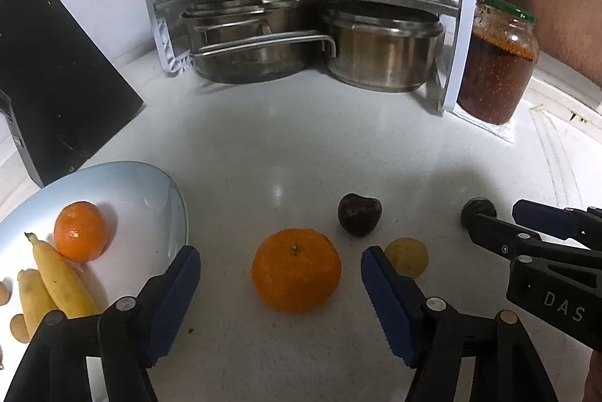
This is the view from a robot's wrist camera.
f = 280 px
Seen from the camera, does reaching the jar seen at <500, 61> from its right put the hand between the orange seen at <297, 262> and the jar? No.
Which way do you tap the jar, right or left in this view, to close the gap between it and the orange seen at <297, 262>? Left.
